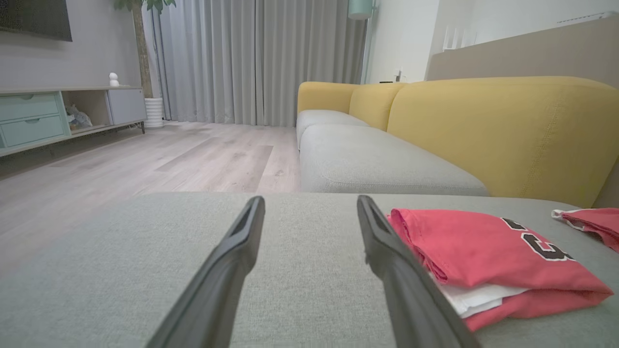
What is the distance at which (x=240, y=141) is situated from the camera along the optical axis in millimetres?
2465

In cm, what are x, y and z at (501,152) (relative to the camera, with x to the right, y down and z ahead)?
(60.9, -10.1, 73.0)

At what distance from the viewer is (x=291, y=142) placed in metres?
2.607

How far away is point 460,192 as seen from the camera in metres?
0.693

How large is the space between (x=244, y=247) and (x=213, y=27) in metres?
3.894

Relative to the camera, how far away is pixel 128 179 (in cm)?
140.0

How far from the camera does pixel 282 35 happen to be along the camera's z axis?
125.03 inches

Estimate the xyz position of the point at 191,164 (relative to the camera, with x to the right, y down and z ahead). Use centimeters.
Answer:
(-86.3, -14.5, 172.2)

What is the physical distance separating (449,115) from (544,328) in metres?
0.969

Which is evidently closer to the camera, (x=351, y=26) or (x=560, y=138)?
(x=560, y=138)

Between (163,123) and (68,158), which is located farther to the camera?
(163,123)

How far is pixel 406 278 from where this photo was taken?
0.222ft

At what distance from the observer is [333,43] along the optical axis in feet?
10.648

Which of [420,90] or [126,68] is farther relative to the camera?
[126,68]

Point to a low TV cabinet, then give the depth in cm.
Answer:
(48, 116), 146.2 cm

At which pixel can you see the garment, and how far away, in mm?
(484,251), 254 mm

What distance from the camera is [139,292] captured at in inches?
9.03

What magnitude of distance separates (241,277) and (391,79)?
8.606 ft

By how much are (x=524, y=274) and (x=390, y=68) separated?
100.35 inches
